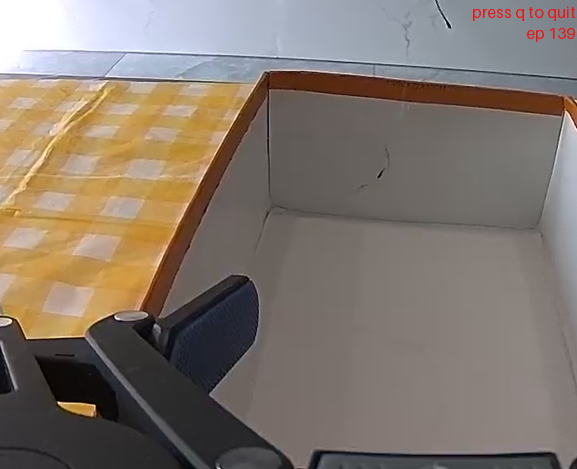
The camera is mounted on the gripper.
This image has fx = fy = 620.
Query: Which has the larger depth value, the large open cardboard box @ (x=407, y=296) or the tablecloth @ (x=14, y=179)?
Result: the tablecloth
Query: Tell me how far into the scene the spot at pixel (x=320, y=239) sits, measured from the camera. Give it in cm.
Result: approximately 44.2 cm
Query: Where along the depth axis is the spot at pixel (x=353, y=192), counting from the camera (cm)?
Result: approximately 44.8 cm
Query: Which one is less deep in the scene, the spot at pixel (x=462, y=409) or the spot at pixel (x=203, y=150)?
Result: the spot at pixel (x=462, y=409)
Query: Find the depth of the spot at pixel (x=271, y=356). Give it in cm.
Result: approximately 35.9 cm
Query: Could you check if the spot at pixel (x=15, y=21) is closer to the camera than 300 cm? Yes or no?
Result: yes
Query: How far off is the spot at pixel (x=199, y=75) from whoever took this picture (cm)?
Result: approximately 171.8 cm
